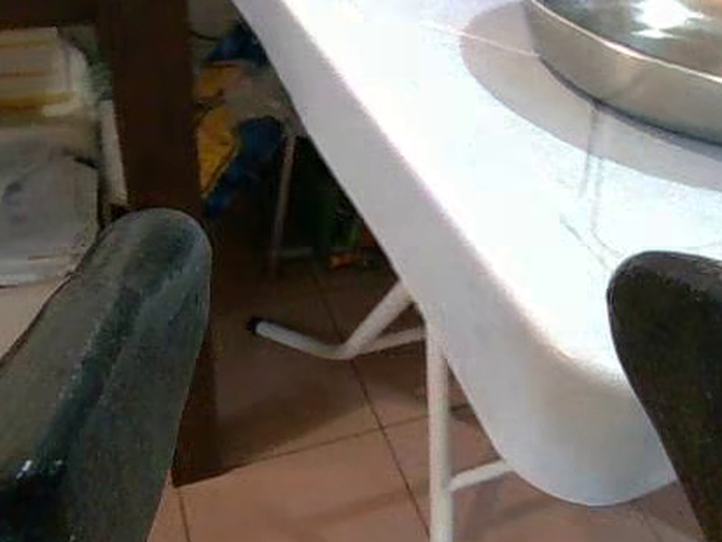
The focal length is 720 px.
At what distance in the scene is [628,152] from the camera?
0.220 meters

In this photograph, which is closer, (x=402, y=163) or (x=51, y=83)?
(x=402, y=163)

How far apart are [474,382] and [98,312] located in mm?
134

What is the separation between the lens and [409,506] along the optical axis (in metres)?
0.914

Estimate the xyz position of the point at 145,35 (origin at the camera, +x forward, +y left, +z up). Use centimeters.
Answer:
(49.3, 15.3, 16.7)

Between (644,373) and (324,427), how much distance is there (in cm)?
90.9

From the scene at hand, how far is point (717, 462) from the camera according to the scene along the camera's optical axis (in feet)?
0.259

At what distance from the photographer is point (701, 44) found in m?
0.279

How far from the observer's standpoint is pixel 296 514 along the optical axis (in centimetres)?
89.1

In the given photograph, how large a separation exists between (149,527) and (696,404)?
0.211 feet

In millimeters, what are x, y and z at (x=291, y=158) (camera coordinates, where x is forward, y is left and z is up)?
(1034, 103, 165)

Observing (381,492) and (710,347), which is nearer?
(710,347)

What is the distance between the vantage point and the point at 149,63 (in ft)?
1.676

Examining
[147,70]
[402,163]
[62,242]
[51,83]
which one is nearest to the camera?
[402,163]

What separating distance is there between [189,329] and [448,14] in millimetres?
245

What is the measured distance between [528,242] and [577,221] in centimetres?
1.8

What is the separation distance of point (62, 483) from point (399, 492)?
35.81 inches

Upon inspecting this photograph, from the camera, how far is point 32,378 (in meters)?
0.063

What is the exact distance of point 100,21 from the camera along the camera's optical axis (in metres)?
0.480

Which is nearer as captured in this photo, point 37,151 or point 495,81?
point 495,81

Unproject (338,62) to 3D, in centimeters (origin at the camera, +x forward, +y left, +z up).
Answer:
(26.2, 0.9, 7.8)

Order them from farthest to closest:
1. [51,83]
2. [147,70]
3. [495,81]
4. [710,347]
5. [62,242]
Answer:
[51,83], [62,242], [147,70], [495,81], [710,347]

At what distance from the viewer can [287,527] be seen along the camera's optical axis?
879 millimetres
